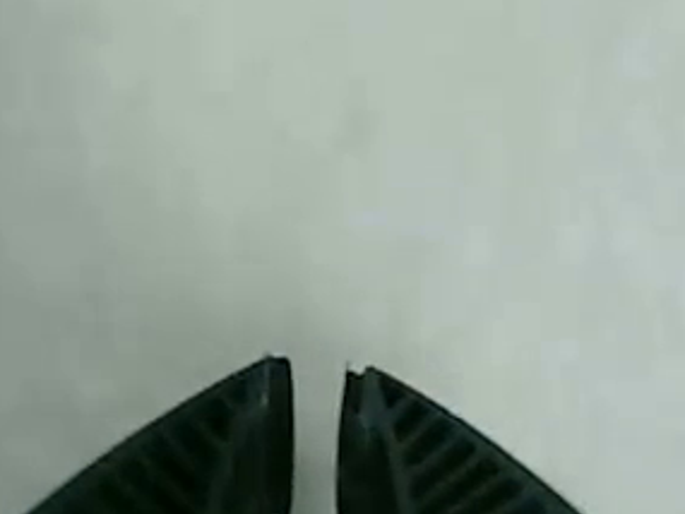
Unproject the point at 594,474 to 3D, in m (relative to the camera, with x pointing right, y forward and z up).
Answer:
(0.030, 0.131, -0.026)

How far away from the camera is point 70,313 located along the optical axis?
139 mm

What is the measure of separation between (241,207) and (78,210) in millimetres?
21

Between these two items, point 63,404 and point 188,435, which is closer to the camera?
point 188,435

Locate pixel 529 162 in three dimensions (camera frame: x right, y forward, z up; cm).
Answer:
(2.3, 13.5, 1.2)

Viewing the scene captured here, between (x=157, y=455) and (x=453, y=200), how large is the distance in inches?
1.92

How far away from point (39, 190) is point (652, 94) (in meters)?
0.078

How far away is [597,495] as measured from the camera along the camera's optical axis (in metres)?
0.131

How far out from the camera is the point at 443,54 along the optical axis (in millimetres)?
137

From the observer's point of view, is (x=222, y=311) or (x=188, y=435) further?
(x=222, y=311)

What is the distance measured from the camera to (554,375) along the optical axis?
0.133 metres

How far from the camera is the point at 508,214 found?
0.442ft

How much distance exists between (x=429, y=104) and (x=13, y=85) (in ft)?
0.177

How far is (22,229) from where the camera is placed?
0.140 m

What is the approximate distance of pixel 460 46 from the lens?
0.137 meters

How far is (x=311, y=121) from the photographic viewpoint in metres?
0.138

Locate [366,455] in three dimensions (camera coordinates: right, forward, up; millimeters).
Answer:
(3, 115, -21)

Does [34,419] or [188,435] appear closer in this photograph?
[188,435]

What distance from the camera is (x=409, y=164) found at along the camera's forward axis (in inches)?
5.36
